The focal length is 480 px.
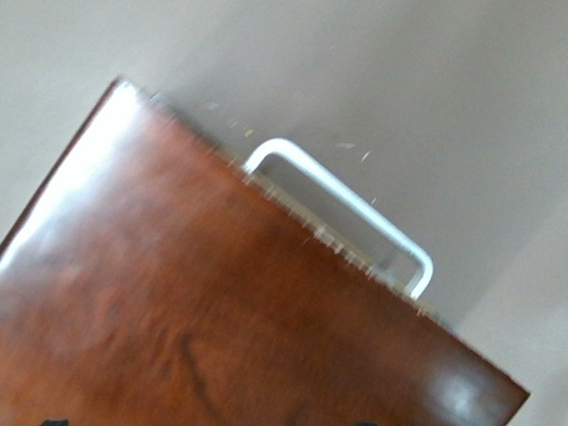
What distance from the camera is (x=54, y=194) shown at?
254 mm

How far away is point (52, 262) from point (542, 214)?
0.52 metres

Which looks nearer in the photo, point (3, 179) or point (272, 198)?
point (272, 198)

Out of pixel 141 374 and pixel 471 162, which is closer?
pixel 141 374

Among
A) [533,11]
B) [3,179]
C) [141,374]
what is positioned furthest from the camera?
[533,11]

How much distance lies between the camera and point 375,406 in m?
0.32

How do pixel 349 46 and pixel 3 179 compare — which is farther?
pixel 349 46

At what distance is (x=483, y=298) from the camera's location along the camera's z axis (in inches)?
22.33

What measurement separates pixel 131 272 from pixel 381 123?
32.8cm

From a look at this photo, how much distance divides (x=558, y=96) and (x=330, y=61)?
0.26 metres

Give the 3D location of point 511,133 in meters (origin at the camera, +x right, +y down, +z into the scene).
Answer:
(0.241, -0.083, 0.543)

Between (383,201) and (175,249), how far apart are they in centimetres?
30.1

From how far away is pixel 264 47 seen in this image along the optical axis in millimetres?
472

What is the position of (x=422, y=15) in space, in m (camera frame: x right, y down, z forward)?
(0.135, -0.193, 0.502)

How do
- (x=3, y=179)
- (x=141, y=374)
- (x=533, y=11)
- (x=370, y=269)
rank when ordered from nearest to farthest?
1. (x=141, y=374)
2. (x=370, y=269)
3. (x=3, y=179)
4. (x=533, y=11)

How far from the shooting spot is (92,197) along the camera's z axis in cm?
25.9

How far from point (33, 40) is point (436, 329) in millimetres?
413

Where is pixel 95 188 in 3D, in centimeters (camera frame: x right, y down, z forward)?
(-10.4, -1.3, 25.9)

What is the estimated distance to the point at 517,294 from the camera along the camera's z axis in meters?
0.58

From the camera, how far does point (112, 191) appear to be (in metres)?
0.26

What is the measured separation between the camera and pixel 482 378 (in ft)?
1.09

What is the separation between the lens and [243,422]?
0.30 meters

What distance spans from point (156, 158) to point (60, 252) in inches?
2.95
